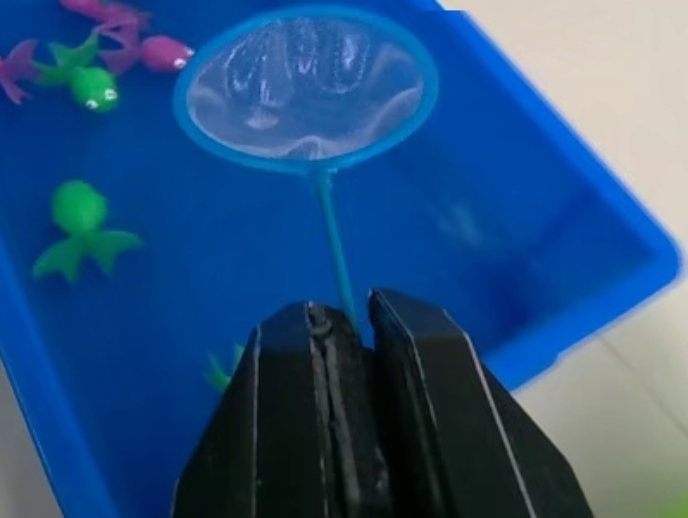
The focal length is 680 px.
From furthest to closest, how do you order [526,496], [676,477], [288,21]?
[676,477]
[288,21]
[526,496]

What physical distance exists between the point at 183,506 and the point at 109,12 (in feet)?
0.913

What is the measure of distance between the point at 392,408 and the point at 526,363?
0.460 ft

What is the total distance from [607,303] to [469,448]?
0.170 meters

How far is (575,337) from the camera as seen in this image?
208mm

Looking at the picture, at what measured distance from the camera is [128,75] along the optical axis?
282 millimetres

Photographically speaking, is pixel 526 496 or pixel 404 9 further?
pixel 404 9

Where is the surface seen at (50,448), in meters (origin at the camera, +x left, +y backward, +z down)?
(0.068, -0.153, 0.044)

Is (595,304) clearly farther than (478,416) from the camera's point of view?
Yes

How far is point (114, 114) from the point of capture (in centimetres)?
27.1

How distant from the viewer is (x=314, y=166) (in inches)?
7.04

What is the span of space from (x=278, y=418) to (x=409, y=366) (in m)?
0.015

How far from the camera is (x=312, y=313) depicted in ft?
0.272

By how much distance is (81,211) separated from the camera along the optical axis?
0.232 meters

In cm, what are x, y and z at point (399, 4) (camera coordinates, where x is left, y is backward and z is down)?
(-2.3, -28.1, -10.5)

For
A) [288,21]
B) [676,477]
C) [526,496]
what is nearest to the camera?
[526,496]

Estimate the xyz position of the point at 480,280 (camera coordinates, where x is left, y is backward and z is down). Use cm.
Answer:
(-5.6, -28.2, 0.9)

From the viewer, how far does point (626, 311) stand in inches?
8.64

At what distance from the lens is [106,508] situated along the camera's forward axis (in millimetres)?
148

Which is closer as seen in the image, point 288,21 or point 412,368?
point 412,368

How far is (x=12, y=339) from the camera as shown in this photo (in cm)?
16.5

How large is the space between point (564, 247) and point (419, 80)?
95 millimetres

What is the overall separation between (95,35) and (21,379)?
17.5 cm
